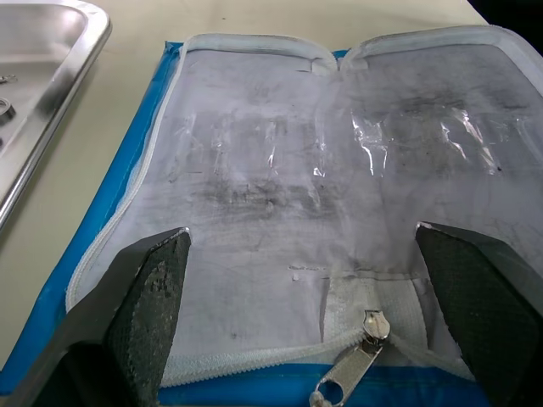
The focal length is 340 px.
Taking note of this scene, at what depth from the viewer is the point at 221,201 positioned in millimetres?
114

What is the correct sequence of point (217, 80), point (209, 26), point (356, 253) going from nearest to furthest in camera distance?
point (356, 253) → point (217, 80) → point (209, 26)

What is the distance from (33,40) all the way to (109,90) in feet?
0.25

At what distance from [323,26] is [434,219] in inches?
6.20

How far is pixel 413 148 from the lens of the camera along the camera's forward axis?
12.4cm

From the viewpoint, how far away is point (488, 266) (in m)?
0.07

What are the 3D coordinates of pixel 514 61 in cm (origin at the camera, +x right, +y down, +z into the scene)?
(11.4, -6.7, 15.7)

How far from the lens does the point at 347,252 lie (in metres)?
0.10

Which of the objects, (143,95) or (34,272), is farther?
(143,95)

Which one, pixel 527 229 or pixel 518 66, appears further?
pixel 518 66

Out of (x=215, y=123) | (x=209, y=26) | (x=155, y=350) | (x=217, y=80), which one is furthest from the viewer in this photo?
(x=209, y=26)

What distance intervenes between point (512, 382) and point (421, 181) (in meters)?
0.07

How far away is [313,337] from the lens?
8.5 centimetres

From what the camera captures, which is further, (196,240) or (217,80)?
(217,80)

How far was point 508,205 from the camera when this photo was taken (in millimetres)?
108

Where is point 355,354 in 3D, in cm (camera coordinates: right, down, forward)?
(2.1, 3.7, 8.2)

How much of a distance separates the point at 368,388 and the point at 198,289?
0.169 feet

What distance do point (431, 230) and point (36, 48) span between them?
234 mm

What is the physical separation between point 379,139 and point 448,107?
3.8cm

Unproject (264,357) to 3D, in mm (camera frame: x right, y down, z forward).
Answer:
(-2, 38, 83)

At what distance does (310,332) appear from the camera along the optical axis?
0.09 meters

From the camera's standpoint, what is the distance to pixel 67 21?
192 millimetres

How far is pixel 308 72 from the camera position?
0.538ft
